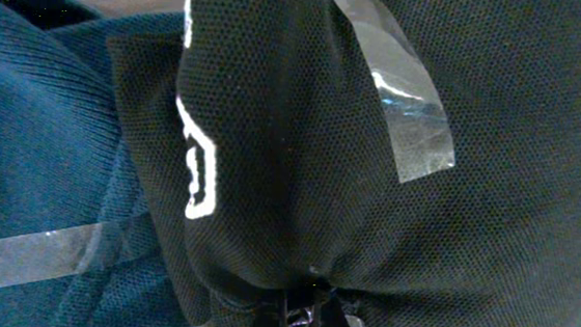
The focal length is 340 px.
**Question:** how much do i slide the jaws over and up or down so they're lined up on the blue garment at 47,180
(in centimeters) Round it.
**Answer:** left: 6, up: 4

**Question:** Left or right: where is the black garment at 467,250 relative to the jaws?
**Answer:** right

